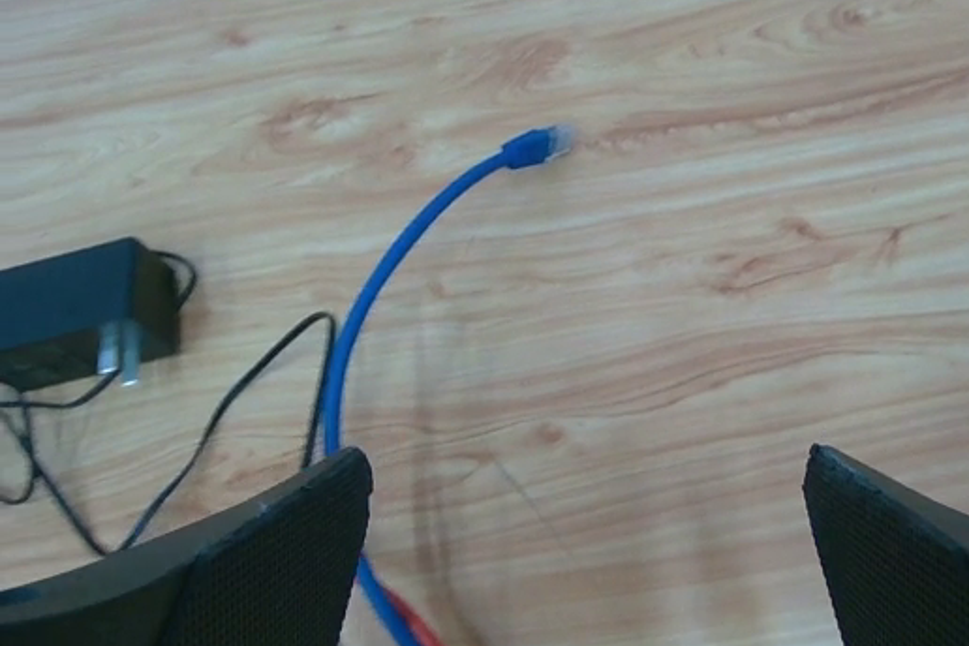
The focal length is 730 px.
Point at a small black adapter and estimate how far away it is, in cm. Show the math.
Pixel: (94, 310)
Edge pixels: (82, 250), (92, 372)
Apparent size = sqrt((92 - 82)**2 + (372 - 250)**2) = 122 px
Physical size ~ 5.1 cm
Depth = focal length * physical size / apparent size = 730 * 5.1 / 122 = 30.5 cm
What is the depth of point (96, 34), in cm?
39.0
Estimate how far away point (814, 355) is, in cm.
29.5
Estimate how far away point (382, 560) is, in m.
0.278
